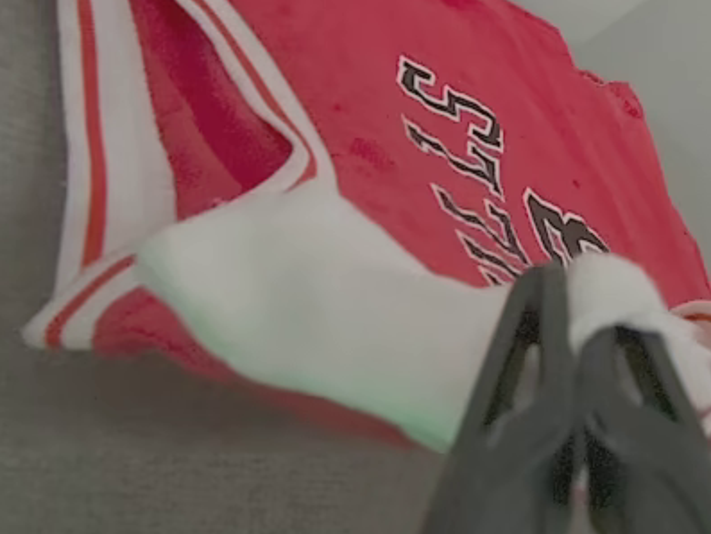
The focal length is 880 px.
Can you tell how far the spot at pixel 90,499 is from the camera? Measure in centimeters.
Roughly 19.9 centimeters.

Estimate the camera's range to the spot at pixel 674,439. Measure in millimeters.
Roughly 75 millimeters.

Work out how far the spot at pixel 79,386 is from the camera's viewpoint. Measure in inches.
Roughly 8.0 inches.

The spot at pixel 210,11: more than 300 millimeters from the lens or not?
No.

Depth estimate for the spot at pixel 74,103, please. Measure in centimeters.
Roughly 22.4 centimeters.

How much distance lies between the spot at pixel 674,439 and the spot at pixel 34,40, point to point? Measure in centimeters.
Roughly 19.1 centimeters.

